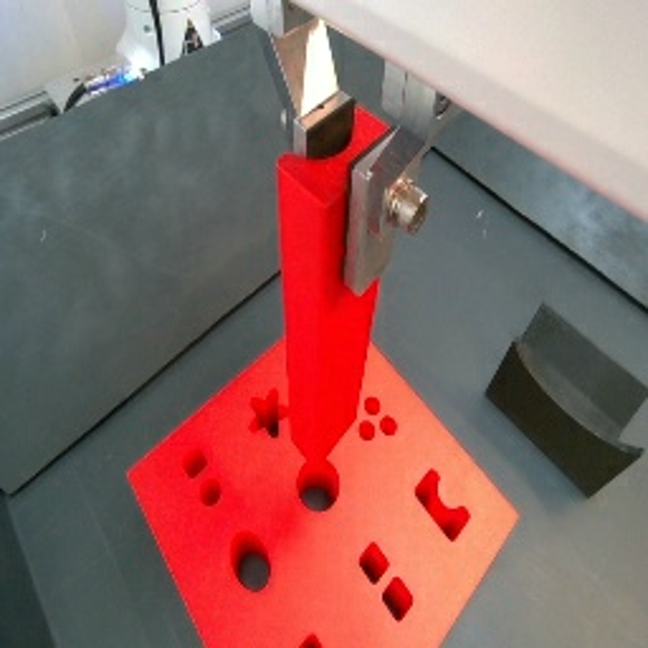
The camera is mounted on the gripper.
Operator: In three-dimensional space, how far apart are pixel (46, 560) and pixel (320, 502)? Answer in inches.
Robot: 9.3
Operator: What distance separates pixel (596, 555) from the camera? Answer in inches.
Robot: 13.9
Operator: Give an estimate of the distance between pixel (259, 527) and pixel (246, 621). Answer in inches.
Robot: 1.9
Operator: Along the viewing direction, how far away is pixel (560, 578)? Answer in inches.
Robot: 13.5
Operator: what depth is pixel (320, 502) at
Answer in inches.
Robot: 13.9
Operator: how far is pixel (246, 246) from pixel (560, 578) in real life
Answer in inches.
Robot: 15.5
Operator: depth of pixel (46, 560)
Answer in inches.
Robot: 13.2
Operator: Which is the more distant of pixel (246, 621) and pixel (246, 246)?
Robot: pixel (246, 246)
